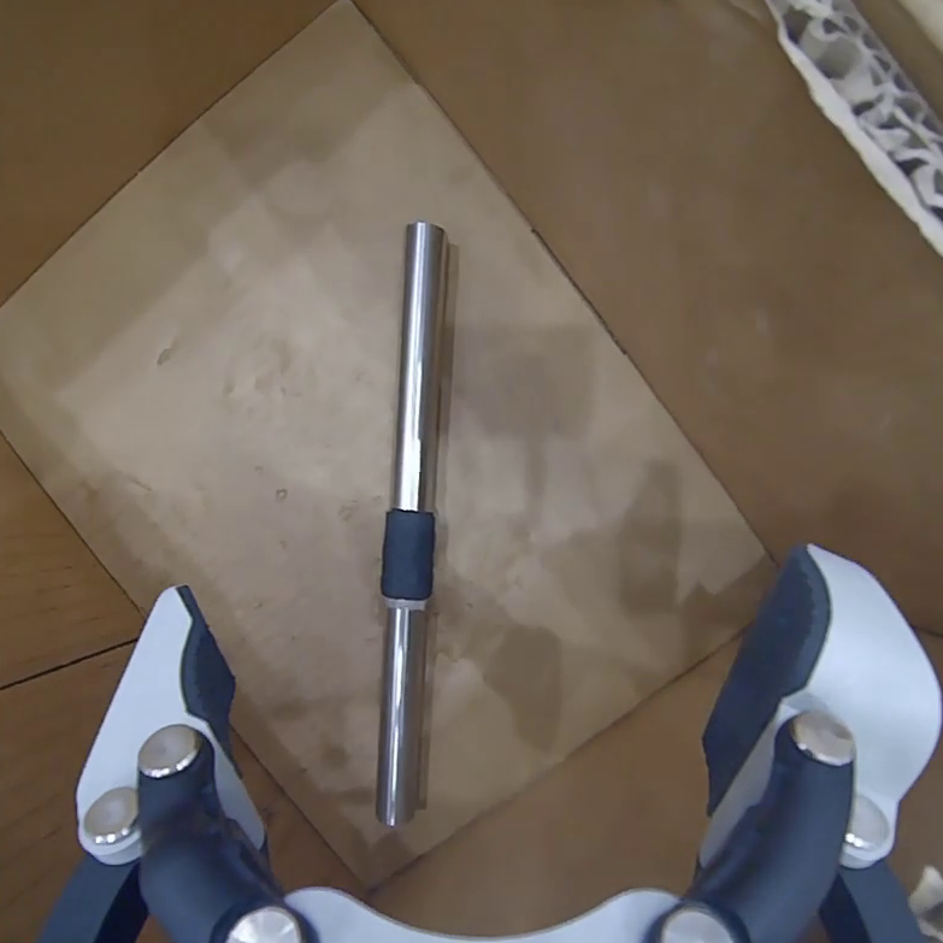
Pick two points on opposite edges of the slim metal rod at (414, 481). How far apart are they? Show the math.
Physical span ≈ 23.8 cm
Edges: (395, 829), (429, 223)
Span in the image = √((429 - 395)² + (829 - 223)²) = 607 px
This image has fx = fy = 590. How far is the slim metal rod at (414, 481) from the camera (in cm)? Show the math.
Depth = focal length · physical span / span in the image = 590 · 23.8 / 607 = 23.1 cm
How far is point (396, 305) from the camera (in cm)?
23.7
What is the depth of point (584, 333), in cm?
23.5
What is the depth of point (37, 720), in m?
0.181
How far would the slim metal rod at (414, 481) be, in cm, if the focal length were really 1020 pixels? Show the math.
Depth = focal length · physical span / span in the image = 1020 · 23.8 / 607 = 40.0 cm
